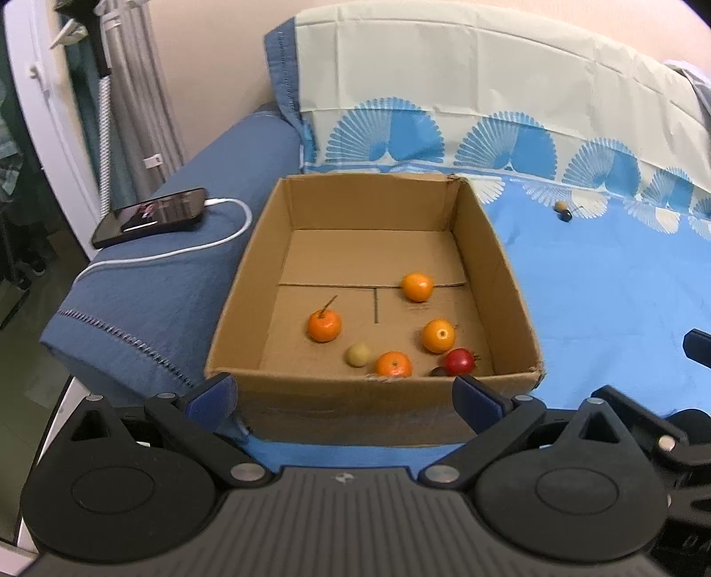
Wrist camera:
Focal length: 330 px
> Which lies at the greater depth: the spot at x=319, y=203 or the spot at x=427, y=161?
The spot at x=427, y=161.
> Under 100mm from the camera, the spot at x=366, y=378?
No.
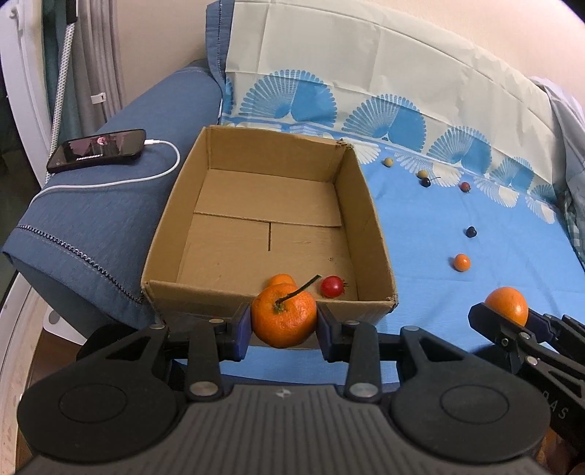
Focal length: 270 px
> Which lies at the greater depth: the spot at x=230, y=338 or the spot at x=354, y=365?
The spot at x=230, y=338.
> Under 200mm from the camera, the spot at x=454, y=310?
No.
